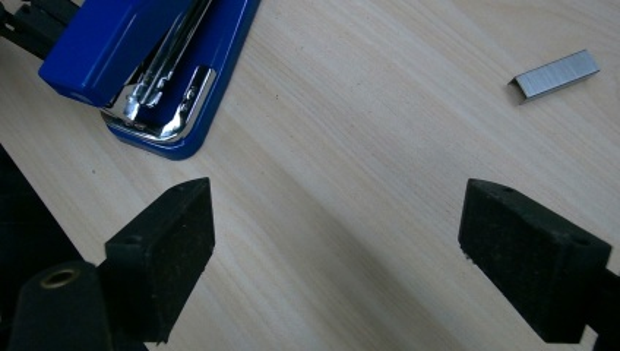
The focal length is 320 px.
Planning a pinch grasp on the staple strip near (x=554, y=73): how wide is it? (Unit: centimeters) About 1.2 cm across.
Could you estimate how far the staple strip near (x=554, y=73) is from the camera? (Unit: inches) That's 5.9 in.
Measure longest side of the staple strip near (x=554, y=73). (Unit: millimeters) It's about 37 mm long.
